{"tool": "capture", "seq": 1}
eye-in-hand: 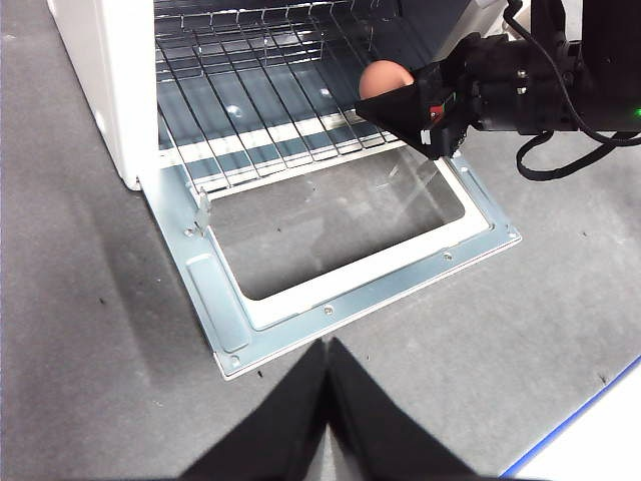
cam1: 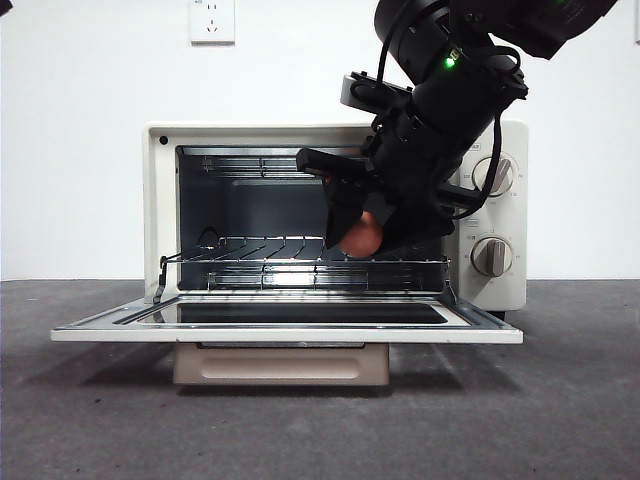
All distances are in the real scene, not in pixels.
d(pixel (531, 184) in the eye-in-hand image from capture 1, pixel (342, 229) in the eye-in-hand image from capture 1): 25 centimetres.
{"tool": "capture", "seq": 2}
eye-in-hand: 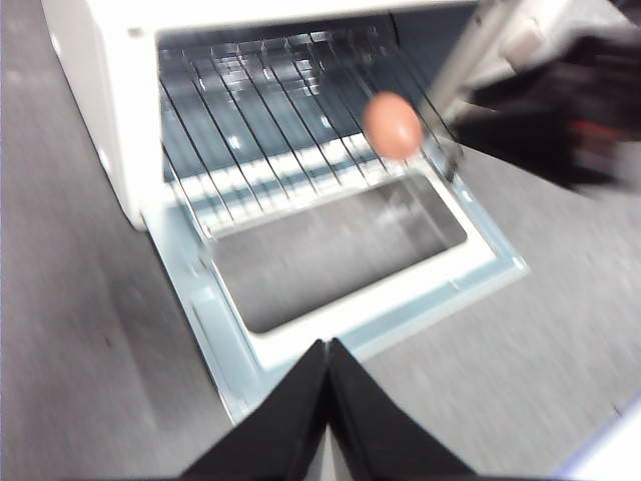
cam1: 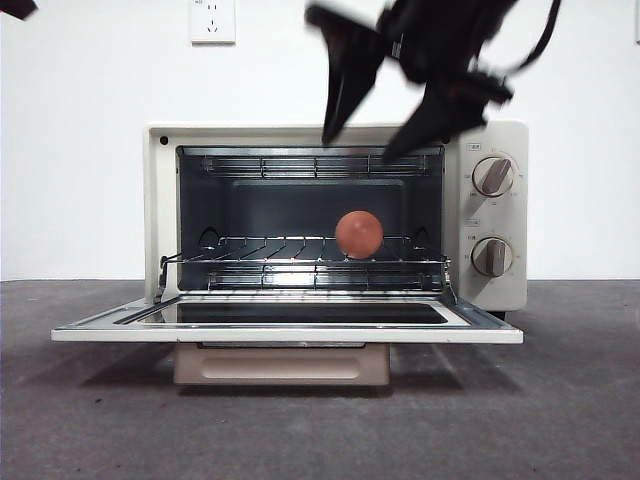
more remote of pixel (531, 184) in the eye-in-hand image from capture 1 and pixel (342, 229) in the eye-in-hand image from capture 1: Pixel (531, 184) in the eye-in-hand image from capture 1.
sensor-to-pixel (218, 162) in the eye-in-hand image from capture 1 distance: 37 centimetres.
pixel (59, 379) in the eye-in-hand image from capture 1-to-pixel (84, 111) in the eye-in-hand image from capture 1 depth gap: 10 centimetres.
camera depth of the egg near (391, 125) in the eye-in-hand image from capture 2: 36 centimetres.
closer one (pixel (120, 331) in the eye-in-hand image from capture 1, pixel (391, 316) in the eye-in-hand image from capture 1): Pixel (120, 331) in the eye-in-hand image from capture 1.
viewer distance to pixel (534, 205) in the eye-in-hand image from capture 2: 53 centimetres.
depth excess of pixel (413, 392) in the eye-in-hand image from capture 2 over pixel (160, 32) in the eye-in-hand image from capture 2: 16 centimetres.
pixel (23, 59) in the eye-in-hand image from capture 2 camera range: 43 centimetres.
